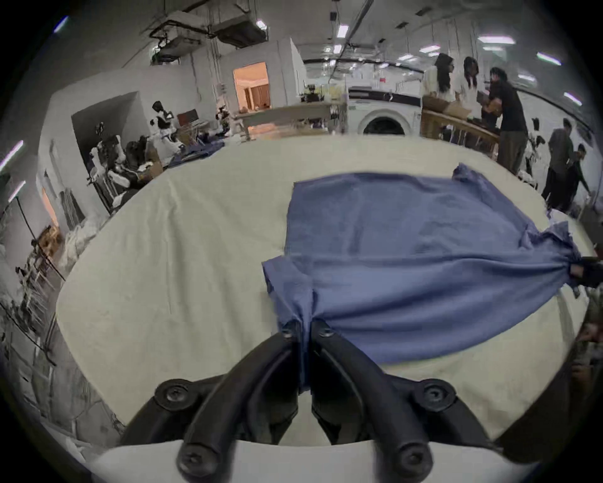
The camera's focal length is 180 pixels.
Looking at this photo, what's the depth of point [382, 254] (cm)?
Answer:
~19 centimetres
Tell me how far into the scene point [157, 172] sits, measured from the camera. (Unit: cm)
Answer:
~207 centimetres
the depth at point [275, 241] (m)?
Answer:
~0.25 metres
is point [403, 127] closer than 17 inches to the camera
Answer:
no
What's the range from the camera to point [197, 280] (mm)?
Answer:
~213 millimetres
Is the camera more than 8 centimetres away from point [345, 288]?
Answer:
yes
